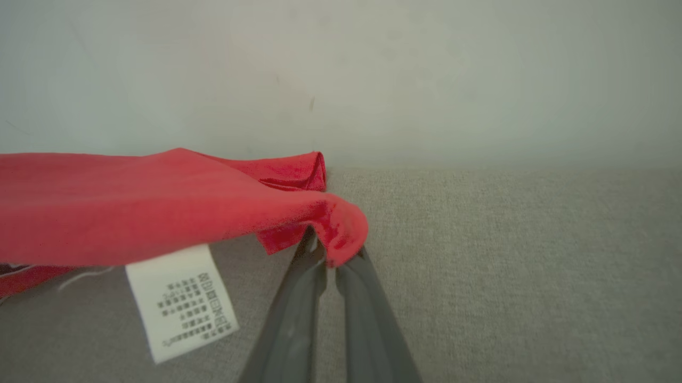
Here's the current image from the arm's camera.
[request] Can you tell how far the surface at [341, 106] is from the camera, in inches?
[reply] 11 inches.
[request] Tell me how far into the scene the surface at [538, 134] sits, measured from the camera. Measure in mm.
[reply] 247 millimetres.
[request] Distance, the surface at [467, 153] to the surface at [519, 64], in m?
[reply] 0.09 metres.
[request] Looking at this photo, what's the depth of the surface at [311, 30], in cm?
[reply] 22 centimetres.
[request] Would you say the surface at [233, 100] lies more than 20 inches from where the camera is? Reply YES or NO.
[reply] NO.
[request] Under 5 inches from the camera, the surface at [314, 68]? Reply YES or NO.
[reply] NO.
